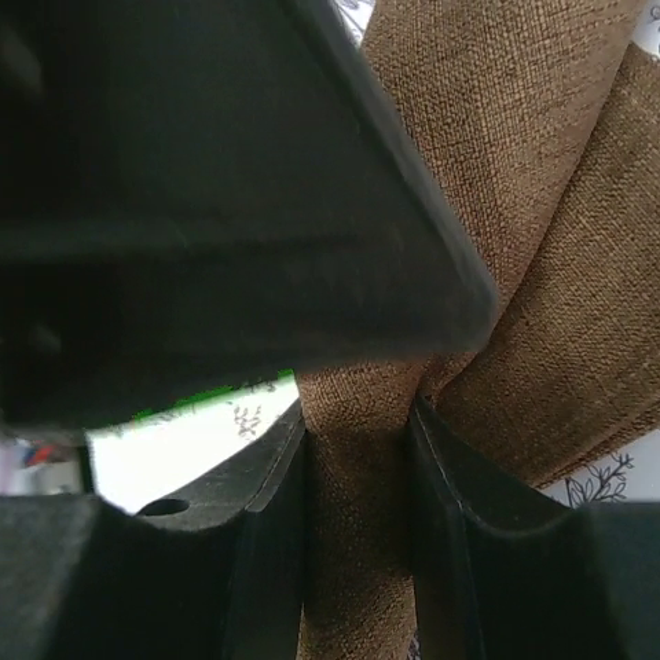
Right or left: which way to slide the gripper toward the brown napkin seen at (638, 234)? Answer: right
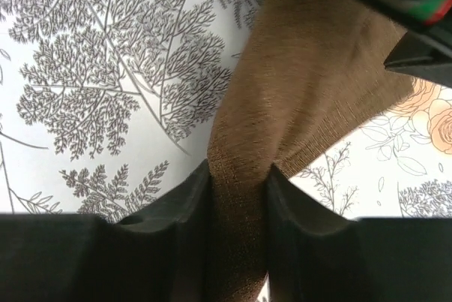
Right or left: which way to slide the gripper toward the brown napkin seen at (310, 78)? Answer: right
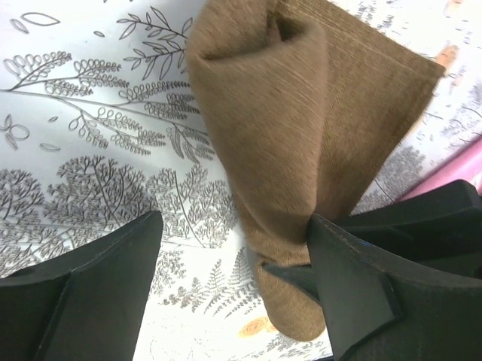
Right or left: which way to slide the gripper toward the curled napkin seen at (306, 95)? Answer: right
